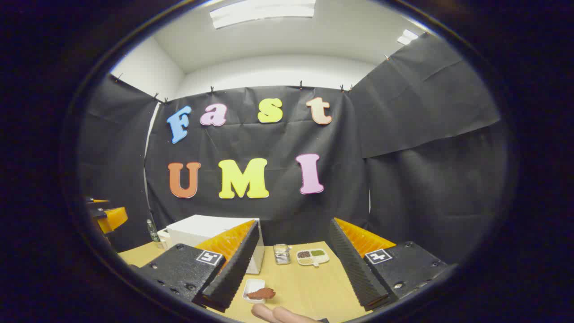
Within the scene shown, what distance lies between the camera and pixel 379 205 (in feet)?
2.601

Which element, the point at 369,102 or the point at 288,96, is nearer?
the point at 369,102

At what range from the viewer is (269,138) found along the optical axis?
1010 mm

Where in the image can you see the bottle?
[152,230]

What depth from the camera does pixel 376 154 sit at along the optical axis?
83.9 cm

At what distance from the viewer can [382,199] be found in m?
0.774

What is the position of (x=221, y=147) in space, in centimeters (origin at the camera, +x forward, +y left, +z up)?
(96.8, 49.3, 13.9)

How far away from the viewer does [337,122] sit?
101.0cm

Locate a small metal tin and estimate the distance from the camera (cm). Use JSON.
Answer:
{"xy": [281, 254], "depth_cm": 62.0}

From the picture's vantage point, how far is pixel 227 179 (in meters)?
0.938

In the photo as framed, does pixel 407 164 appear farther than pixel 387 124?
No

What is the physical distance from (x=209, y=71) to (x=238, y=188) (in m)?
1.973

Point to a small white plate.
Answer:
[252,285]

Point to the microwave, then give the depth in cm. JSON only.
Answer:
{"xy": [201, 230], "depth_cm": 49.4}

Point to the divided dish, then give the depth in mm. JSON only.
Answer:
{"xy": [312, 256], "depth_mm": 627}

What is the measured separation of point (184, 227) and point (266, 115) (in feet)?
3.274

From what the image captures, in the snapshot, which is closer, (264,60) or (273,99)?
(273,99)

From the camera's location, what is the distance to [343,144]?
1.001 m

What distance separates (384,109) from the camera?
0.728 meters

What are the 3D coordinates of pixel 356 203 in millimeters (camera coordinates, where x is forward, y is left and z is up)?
(912, -483, -316)

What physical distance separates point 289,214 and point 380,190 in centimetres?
64.2

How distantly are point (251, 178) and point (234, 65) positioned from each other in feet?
5.909
